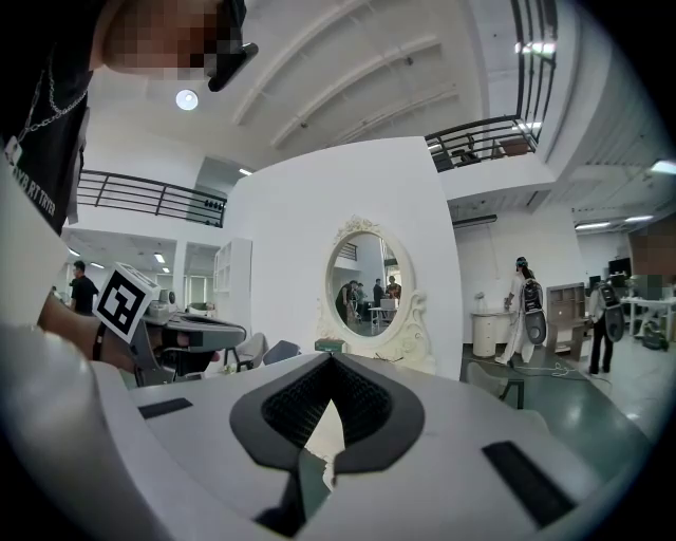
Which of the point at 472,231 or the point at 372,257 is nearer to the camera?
the point at 372,257

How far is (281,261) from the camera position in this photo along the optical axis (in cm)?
143.9

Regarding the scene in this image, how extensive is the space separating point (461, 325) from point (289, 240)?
1349mm

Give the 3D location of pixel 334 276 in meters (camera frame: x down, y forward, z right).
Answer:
(0.015, 1.033, -0.006)

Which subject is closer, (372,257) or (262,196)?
(372,257)

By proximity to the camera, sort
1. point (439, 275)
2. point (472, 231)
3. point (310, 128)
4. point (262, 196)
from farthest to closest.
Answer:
point (310, 128) → point (472, 231) → point (262, 196) → point (439, 275)

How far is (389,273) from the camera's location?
802 millimetres

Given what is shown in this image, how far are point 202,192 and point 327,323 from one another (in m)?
4.625

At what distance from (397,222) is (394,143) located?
55.8 cm

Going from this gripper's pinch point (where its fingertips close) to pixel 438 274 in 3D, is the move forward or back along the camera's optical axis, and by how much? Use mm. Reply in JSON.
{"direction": "forward", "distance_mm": 535}

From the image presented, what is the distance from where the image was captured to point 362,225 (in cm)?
85.7

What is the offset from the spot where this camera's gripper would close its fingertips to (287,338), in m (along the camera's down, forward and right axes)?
(0.512, 1.204, -0.407)

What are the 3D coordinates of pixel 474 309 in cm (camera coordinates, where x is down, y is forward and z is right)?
(64.4, 235.0, 256.4)

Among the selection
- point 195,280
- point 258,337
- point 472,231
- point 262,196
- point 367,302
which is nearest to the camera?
point 367,302

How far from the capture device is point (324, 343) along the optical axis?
0.877 m

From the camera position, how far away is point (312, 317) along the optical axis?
1131 mm

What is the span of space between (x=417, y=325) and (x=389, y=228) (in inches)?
19.84

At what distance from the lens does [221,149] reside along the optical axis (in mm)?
3324

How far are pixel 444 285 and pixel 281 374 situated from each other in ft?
2.450

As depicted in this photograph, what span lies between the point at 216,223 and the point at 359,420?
15.821 ft

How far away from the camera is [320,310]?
1036mm

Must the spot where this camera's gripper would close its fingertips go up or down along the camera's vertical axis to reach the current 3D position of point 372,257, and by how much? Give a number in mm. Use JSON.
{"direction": "up", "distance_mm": 146}

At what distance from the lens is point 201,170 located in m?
3.263

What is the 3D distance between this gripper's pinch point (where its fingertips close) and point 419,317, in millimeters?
686

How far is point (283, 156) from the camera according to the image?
4.700 m

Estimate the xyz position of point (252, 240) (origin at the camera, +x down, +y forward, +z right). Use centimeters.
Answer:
(-43.8, 191.9, -106.9)
